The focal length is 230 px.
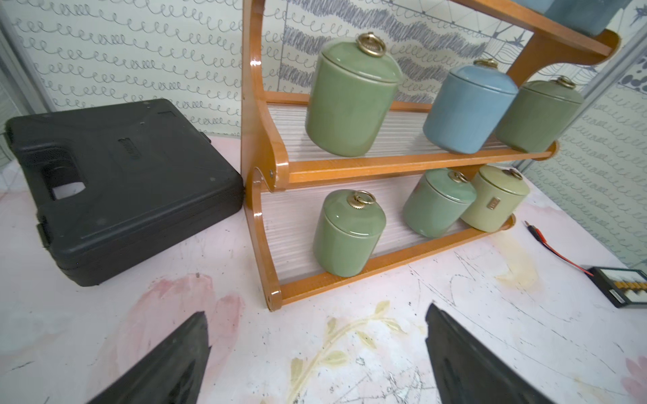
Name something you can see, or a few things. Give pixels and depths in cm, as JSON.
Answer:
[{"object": "bottom-tier sage green canister", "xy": [348, 237], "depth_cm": 23.9}]

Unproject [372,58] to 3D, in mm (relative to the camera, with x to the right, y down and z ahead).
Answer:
(40, -98, 173)

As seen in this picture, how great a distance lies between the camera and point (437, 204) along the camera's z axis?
338 mm

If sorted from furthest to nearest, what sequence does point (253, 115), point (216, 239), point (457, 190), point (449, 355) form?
point (457, 190) → point (216, 239) → point (253, 115) → point (449, 355)

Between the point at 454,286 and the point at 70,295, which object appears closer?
the point at 70,295

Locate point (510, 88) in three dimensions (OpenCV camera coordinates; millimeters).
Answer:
(202, -106, 239)

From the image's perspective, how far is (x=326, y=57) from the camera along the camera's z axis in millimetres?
178

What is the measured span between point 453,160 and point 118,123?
0.44 m

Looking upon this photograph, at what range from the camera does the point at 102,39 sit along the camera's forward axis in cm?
34.7

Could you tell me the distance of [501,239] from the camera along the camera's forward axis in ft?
1.48

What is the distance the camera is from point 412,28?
421mm

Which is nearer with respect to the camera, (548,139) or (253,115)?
(253,115)

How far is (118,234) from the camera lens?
21.7 cm

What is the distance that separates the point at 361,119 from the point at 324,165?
49 mm

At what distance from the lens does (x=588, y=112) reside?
0.62 meters

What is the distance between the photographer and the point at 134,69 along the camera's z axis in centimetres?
38.0

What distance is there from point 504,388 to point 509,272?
44.2cm

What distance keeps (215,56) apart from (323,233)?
1.141 ft
